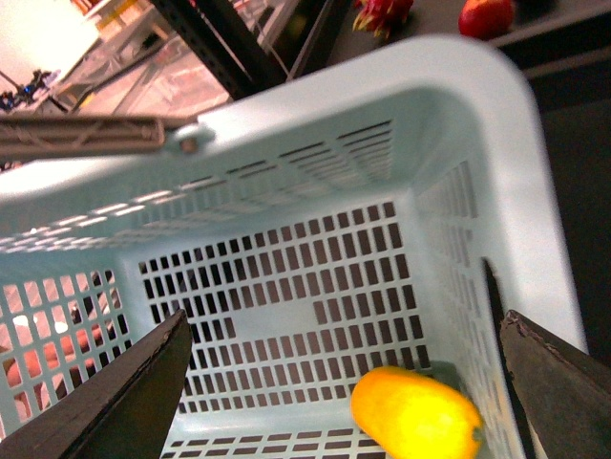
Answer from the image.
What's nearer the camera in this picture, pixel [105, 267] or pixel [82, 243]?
Pixel [82, 243]
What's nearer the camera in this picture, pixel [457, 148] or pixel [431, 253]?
Pixel [457, 148]
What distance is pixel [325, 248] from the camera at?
34.4 cm
